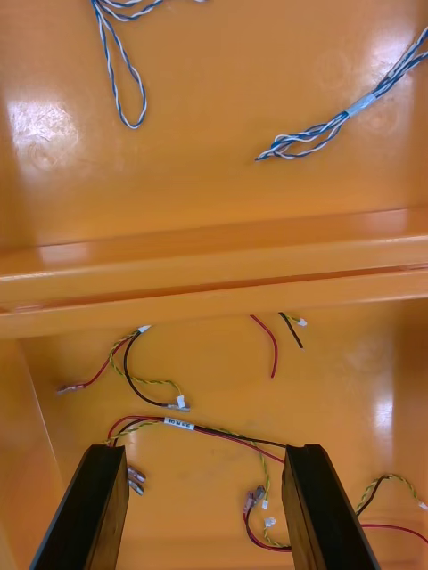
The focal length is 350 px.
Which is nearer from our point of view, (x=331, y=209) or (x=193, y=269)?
(x=193, y=269)

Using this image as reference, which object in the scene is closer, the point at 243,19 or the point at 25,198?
the point at 243,19

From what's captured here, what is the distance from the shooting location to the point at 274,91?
0.669 feet

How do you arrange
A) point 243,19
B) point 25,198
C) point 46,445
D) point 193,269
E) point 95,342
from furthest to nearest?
point 46,445
point 95,342
point 25,198
point 243,19
point 193,269

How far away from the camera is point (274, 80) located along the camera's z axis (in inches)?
7.96

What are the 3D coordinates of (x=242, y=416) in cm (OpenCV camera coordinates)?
(2.8, 10.0, 26.8)

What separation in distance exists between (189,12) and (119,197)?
4.36 inches

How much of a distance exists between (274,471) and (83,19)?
33.6cm

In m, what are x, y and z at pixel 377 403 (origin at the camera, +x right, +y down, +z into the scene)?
(0.128, 0.089, 0.261)

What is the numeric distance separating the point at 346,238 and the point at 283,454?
0.188 meters

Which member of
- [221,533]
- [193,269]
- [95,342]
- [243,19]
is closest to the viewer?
[193,269]

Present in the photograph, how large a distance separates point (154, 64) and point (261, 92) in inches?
2.52

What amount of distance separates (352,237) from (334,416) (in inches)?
6.12

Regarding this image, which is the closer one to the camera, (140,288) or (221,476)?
(140,288)

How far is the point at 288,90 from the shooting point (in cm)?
20.3

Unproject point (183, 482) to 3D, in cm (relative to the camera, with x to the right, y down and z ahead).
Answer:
(-1.9, 16.3, 28.7)

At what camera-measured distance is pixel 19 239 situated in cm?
23.5

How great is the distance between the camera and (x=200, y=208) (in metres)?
0.225

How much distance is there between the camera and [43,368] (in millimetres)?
261

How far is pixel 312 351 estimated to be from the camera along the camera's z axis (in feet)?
0.822

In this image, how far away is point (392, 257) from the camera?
168 millimetres

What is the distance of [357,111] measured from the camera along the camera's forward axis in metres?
0.202

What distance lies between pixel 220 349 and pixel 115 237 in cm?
10.7
